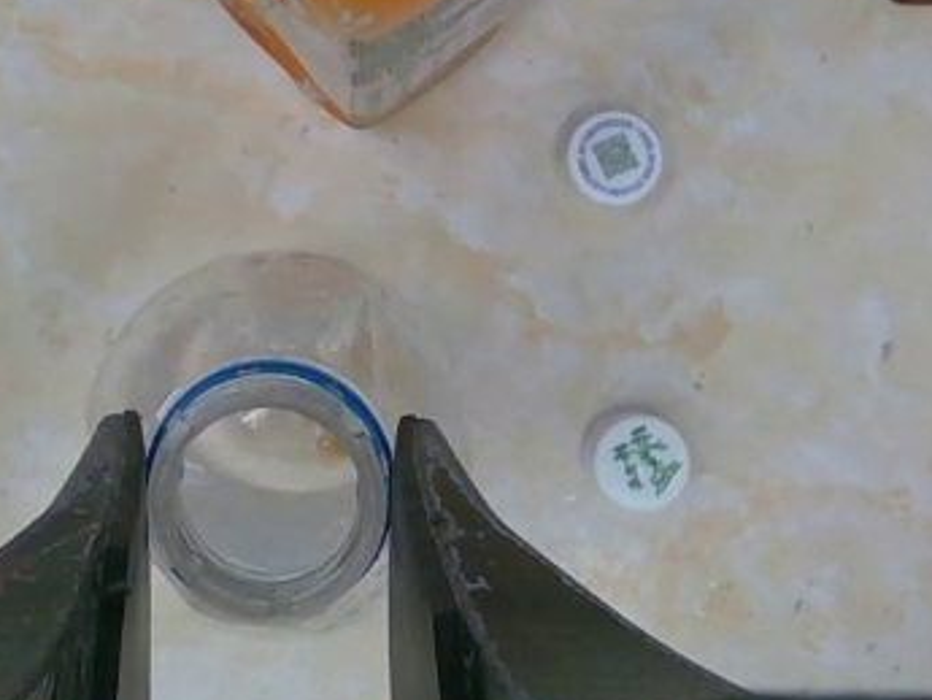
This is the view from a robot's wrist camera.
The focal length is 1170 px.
How far into the scene is the white cap near (614, 152), counting from the camera? Answer: 35.5 centimetres
Confirm or deny: the white cap near (614, 152) is wider than 5 centimetres. Answer yes or no. Answer: no
